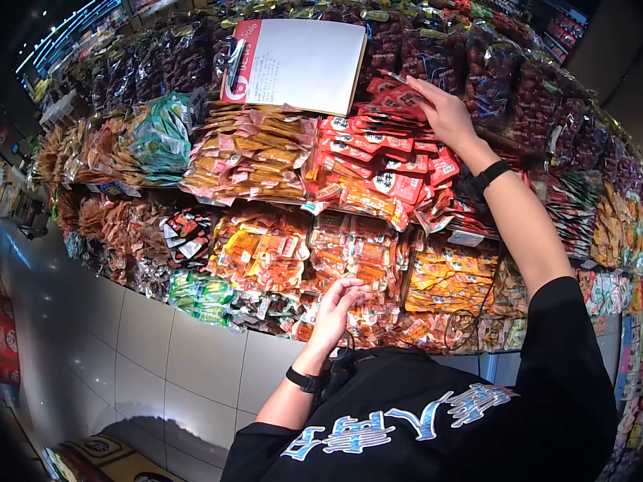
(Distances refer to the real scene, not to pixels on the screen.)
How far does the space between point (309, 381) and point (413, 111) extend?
0.535m

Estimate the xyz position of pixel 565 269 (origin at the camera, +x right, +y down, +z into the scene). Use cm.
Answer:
(30.9, 3.8, 19.6)

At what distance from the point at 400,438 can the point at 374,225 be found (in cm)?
52.4

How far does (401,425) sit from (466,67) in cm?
66.1

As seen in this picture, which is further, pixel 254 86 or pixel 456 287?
pixel 456 287

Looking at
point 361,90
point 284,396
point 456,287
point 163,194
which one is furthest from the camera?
point 163,194

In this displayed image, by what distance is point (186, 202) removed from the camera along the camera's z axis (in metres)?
0.729

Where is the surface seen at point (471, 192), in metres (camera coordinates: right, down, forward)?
(0.257, -0.083, 0.364)

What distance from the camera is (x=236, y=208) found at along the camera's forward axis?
70.4 cm

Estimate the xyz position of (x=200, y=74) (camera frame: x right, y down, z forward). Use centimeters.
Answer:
(-32.6, -43.3, 48.5)

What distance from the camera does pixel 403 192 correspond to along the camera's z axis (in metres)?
0.451

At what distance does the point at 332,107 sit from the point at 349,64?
99 mm

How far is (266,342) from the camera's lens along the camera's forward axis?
1.467 metres

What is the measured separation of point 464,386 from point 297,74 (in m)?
0.607

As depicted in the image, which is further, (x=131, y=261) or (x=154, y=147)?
(x=131, y=261)

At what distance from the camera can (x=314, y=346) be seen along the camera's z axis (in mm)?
382

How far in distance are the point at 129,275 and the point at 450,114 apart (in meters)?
1.394

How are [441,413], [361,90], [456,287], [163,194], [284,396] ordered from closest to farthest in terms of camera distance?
[441,413], [284,396], [361,90], [456,287], [163,194]

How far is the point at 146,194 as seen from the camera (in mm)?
705

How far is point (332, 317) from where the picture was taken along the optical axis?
0.385 meters

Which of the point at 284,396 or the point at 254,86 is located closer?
the point at 284,396

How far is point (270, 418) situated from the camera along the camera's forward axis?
343 mm

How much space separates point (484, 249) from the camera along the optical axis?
0.638m
